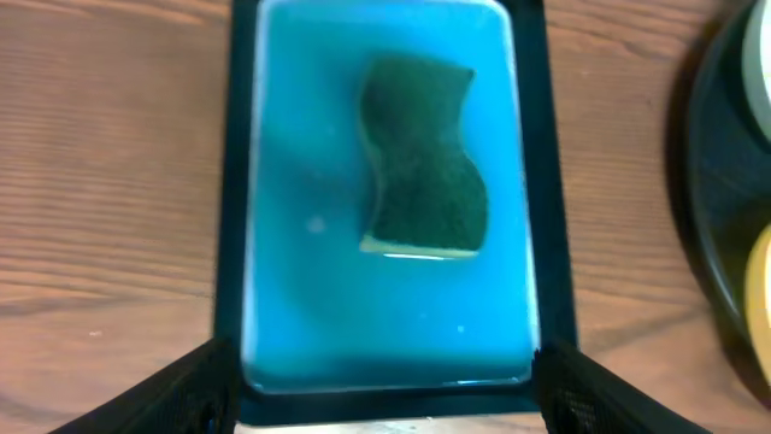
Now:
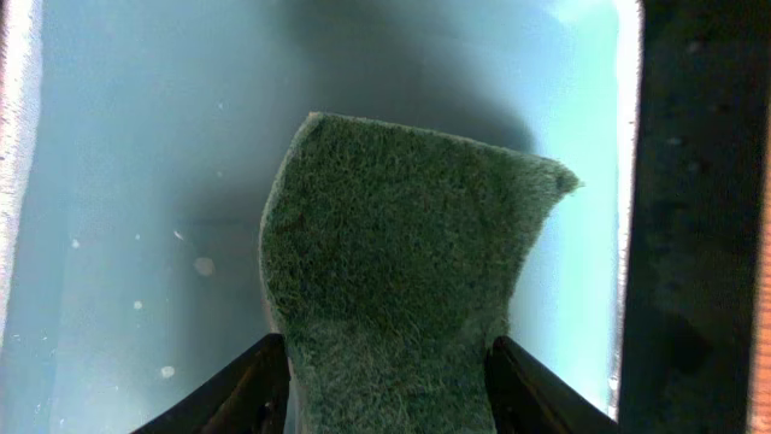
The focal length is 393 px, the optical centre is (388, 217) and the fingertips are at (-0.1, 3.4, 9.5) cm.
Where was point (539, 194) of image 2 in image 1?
[460, 82]
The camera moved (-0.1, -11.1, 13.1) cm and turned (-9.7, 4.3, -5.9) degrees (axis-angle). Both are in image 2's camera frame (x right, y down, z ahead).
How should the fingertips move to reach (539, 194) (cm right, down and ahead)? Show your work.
Match in image 1: (460, 82)
Lens distortion: small
Without the rotation = (460, 82) rotated by (9.7, -4.3, 5.9) degrees = (452, 12)
Disparity in y = 12 - 194 = -182 px
Pixels from centre = 12 - 217 = -205 px
Depth = (focal length * move down - pixels from centre * move ahead) / disparity = (393 * (-11.1) - (-205) * 13.1) / (-182) = (-4362.3 - (-2685.5)) / (-182) = -1676.8 / (-182) = 9.2 cm
Right of the camera = (x - centre x) * depth / focal length = (539 - 388) * 9.2 / 393 = 3.5 cm
Down from the camera = (y - centre y) * depth / focal length = (194 - 217) * 9.2 / 393 = -0.5 cm
From the fingertips = (right, down, depth) - fingertips = (3.5, -0.5, 9.2) - (-0.1, 3.4, 9.5) = (3.6, -3.9, -0.3) cm
Between the fingers? no
